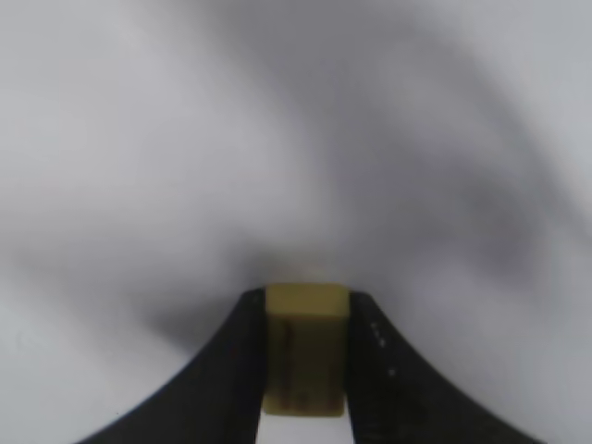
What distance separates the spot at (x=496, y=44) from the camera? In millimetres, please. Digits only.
98
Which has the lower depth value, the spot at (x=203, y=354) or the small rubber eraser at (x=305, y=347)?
spot at (x=203, y=354)
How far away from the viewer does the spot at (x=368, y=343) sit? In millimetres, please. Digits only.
92
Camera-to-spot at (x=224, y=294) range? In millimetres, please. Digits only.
124
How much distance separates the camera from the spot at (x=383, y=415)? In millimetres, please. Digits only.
79
